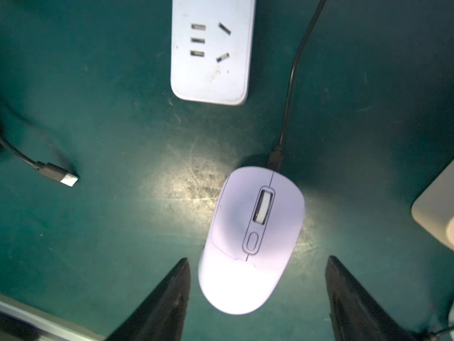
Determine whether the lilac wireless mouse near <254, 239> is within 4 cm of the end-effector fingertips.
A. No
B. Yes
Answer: B.
